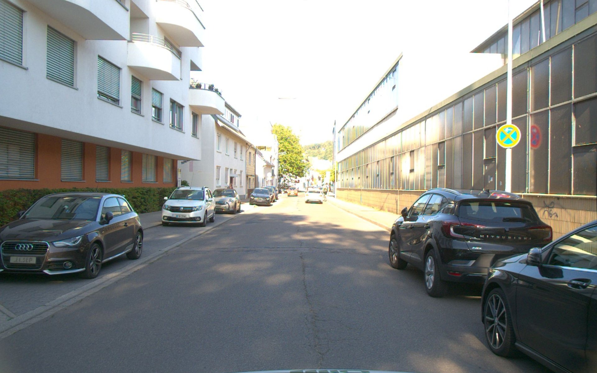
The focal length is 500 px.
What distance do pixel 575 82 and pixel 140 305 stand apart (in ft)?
31.5

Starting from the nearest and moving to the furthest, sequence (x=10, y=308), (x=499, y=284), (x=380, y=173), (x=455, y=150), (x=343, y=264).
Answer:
(x=499, y=284) → (x=10, y=308) → (x=343, y=264) → (x=455, y=150) → (x=380, y=173)

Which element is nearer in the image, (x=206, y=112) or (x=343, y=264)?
(x=343, y=264)

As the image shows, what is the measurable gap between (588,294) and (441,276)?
12.5 ft

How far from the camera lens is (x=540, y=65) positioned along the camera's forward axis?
12214 mm

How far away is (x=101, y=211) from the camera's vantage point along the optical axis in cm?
939

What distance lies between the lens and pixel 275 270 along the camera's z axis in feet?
30.5

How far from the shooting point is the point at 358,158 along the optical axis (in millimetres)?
45677

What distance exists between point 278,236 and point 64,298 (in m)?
9.04

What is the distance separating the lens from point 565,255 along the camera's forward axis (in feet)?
13.7

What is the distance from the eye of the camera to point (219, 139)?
141 ft

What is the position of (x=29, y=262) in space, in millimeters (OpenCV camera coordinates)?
(-4309, 1191, 7906)

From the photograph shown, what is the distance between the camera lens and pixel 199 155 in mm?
34627

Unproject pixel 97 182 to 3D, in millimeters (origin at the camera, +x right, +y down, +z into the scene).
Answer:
(-9021, -36, 22042)

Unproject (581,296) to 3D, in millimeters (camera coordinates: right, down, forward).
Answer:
(1987, 767, 3585)

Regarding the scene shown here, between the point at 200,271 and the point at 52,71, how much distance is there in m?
9.84

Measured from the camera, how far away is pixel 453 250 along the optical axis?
7.00 meters

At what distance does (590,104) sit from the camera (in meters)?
10.1

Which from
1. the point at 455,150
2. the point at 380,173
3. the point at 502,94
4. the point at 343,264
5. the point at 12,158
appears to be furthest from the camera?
the point at 380,173

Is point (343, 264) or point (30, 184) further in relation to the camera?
point (30, 184)

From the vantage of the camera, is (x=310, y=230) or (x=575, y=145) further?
(x=310, y=230)

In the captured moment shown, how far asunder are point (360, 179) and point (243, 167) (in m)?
16.3

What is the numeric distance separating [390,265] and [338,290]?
124 inches
